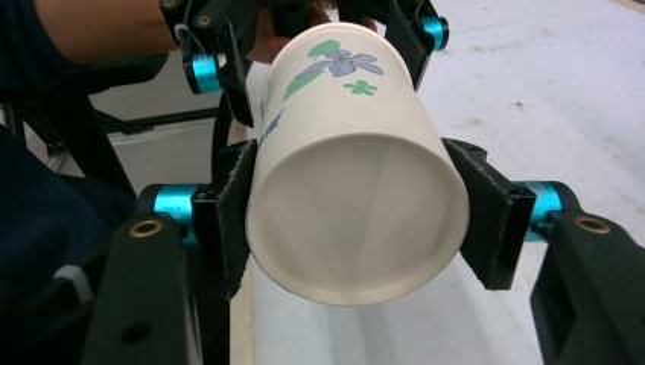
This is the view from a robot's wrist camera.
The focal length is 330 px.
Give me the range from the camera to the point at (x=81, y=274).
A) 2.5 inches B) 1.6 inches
A
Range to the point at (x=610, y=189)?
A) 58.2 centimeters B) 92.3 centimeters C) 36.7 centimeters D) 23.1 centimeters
D
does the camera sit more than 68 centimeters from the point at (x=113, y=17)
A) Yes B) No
B
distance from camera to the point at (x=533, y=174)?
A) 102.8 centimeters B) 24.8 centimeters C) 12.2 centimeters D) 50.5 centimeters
B
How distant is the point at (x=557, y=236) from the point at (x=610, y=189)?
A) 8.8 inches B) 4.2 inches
A
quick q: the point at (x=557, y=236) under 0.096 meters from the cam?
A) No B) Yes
B
